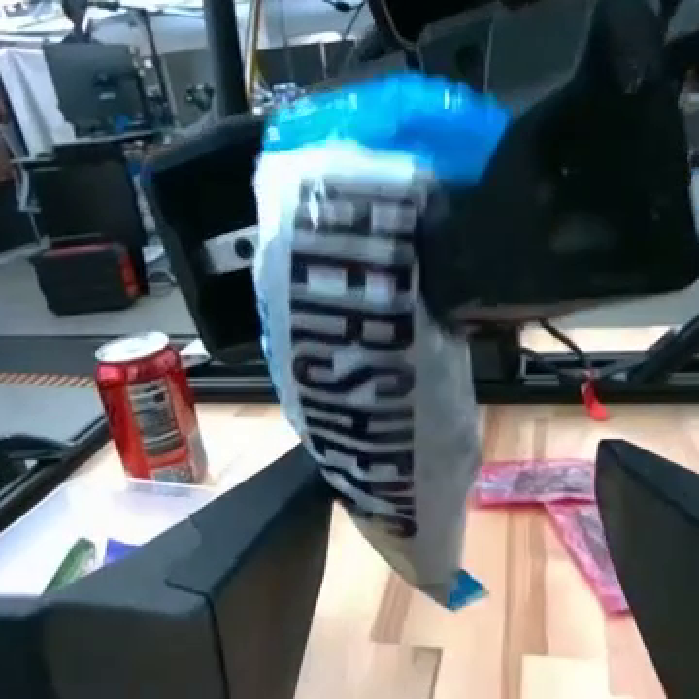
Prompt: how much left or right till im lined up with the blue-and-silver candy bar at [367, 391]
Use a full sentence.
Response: I need to move sideways to line up with the blue-and-silver candy bar at [367, 391], and the move is 1.5 centimeters to the left.

